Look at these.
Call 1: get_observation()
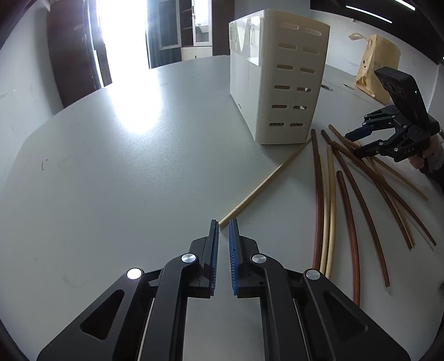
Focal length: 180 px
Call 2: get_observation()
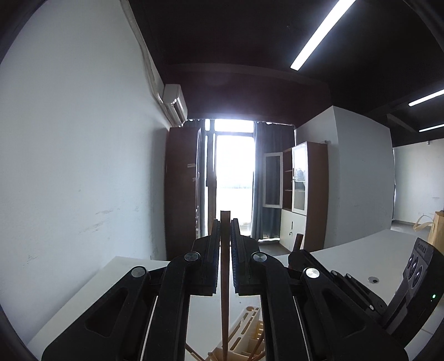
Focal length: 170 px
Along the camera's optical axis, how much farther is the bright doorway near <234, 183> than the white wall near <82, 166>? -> 2.778 m.
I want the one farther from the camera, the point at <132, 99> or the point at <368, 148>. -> The point at <368, 148>.
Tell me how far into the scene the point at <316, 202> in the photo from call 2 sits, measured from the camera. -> 2.180 m.
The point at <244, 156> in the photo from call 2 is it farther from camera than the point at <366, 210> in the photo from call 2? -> Yes.
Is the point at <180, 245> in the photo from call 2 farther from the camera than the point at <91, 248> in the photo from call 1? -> Yes.
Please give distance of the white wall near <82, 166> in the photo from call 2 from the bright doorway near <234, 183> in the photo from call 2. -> 2.918 m.
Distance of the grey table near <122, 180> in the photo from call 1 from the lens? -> 0.174 m.
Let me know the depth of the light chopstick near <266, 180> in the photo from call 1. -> 0.169 m.
